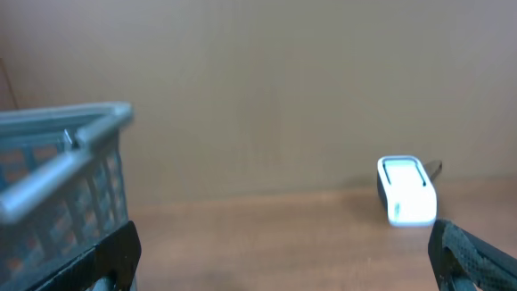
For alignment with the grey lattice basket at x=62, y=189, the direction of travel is left.
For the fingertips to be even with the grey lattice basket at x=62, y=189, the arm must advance 2.9 inches.
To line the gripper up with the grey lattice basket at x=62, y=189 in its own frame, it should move 5.4 inches to the left and 1.5 inches down.
